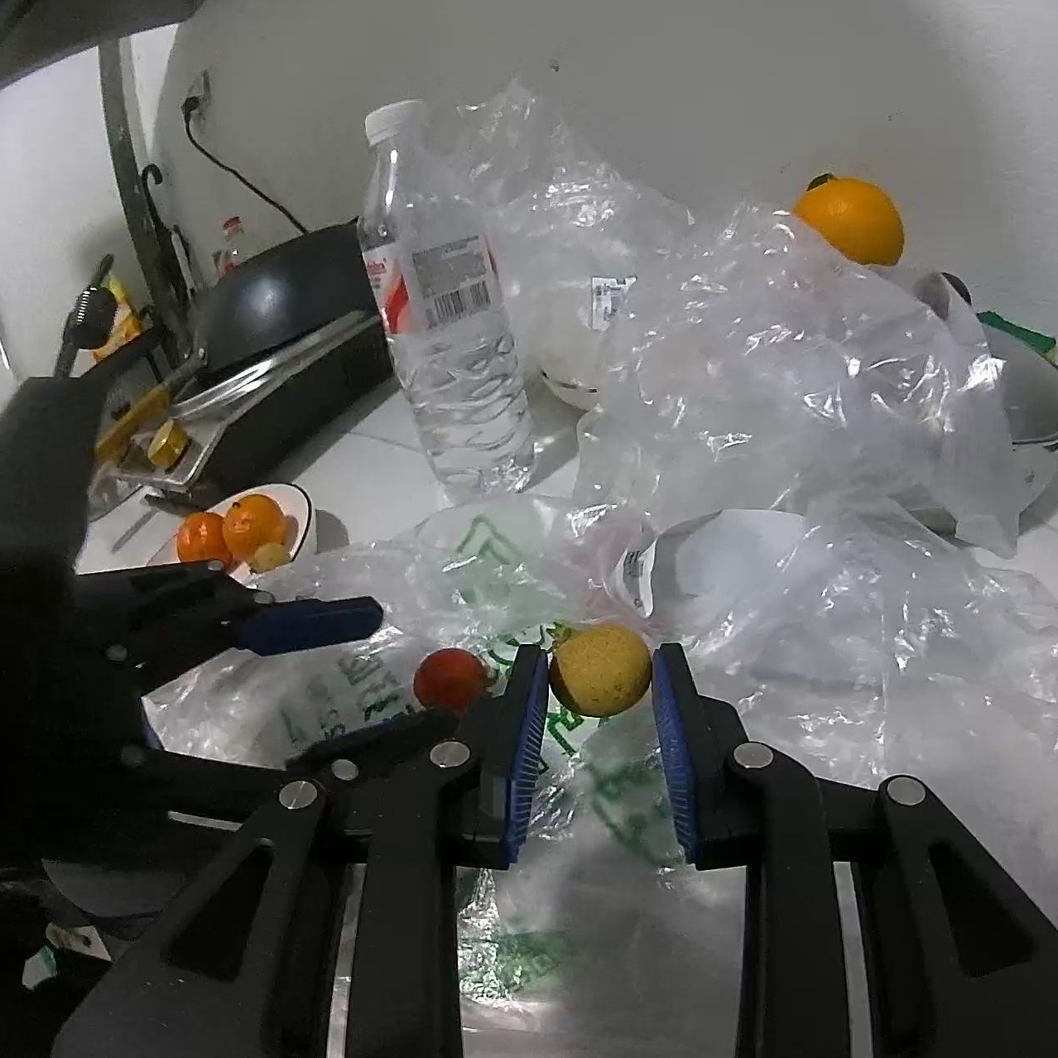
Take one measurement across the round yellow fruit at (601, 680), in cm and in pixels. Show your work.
Real size: about 2.2 cm
Edges: (594, 627), (607, 716)
Size in pixels = sqrt((607 - 594)^2 + (716 - 627)^2) = 90 px
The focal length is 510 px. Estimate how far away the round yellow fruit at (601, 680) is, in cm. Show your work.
Distance from the camera = focal length * real size / size in pixels = 510 * 2.2 / 90 = 12.5 cm
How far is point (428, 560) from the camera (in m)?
0.213
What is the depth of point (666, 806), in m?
0.143
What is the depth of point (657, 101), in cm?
37.2
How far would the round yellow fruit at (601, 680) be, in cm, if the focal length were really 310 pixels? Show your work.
Distance from the camera = focal length * real size / size in pixels = 310 * 2.2 / 90 = 7.6 cm
